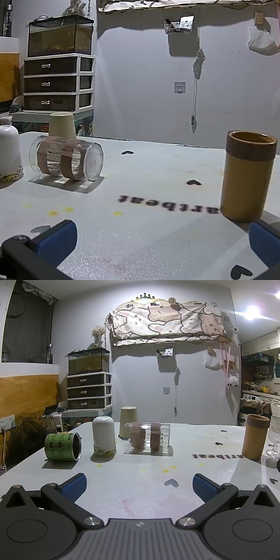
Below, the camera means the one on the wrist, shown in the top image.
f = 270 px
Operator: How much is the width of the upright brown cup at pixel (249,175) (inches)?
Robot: 2.6
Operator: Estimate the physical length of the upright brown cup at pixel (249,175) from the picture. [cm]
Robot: 13.4
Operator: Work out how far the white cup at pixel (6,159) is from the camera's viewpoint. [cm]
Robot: 43.7
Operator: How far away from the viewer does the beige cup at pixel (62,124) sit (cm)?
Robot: 56.0
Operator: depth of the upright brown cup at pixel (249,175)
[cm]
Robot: 34.4
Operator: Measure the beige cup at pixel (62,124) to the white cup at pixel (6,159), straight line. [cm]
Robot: 16.1
